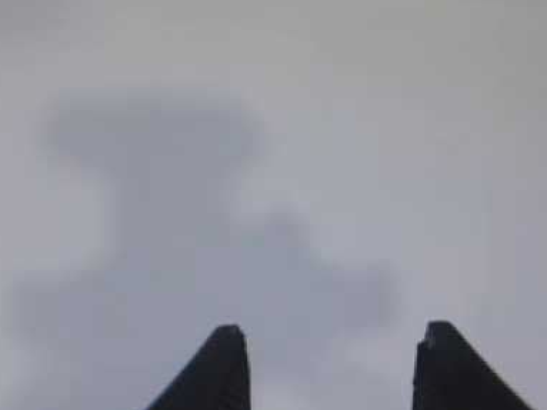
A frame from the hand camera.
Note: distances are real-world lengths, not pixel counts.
- est. distance the spot at pixel (187, 206) to the spot at pixel (359, 235): 3.2 inches.
- the spot at pixel (522, 63) depth value: 14.3 inches.
- the spot at pixel (284, 303) z distance from camera: 12.5 inches.
